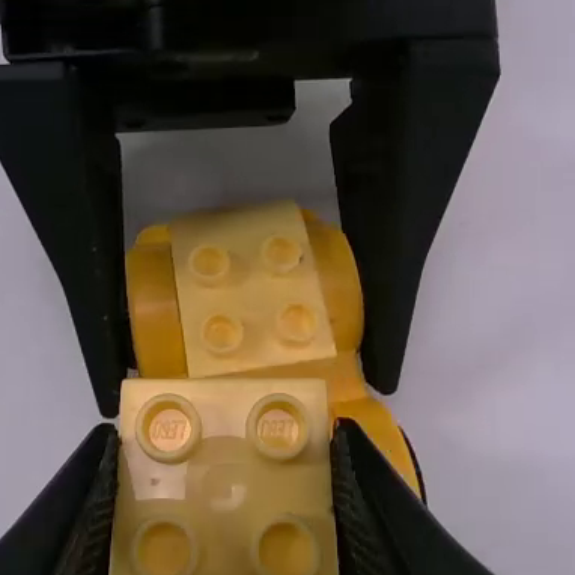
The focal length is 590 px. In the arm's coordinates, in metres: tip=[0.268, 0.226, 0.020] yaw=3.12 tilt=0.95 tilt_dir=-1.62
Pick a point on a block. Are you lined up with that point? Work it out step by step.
Block: at (225, 500)
Where the gripper would land if it went straight down: (228, 456)
Error right in the image ≈ -0.001 m
Error up in the image ≈ -0.007 m
Image right, in the arm's axes = (cos(yaw), sin(yaw)) = (cos(3.12), sin(3.12)) = (-1.000, 0.022)
Image up, in the arm's axes = (-sin(yaw), cos(yaw)) = (-0.022, -1.000)
Move = error right * image right + error up * image up = -0.001 * (-1.000, 0.022) + (-0.007) * (-0.022, -1.000) = (0.001, 0.007) m
New position = tip + move = (0.268, 0.226) + (0.001, 0.007) = (0.269, 0.233) m
Distance to move = sqrt(0.001^2 + 0.007^2) = 0.007 m
Lined up (within 0.02 m)? 0.007 < 0.02, so yes
